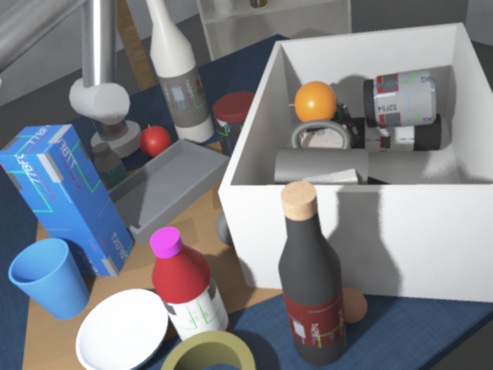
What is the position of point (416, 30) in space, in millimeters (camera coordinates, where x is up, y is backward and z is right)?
(248, -688, 272)

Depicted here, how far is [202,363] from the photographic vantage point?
493mm

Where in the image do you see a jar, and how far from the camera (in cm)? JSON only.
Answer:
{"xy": [400, 99], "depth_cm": 62.0}

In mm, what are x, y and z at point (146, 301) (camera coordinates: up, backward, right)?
(-151, -558, -130)

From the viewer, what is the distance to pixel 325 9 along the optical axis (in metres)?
1.838

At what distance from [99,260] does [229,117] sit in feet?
0.990

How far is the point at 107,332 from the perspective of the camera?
1.803 feet

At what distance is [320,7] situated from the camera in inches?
72.17

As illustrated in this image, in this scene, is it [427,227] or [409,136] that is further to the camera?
[409,136]

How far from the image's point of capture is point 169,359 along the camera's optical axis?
18.24 inches

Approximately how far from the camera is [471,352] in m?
1.310

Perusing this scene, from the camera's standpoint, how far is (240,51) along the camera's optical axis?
1197mm

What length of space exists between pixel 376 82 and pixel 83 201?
449 millimetres

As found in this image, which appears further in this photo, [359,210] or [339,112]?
[339,112]

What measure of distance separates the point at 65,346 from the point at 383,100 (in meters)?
0.552

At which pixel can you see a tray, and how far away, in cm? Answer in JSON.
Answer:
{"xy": [165, 186], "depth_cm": 77.3}

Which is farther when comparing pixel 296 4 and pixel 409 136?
pixel 296 4

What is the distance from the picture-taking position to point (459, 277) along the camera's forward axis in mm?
477

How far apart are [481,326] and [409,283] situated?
3.79 inches
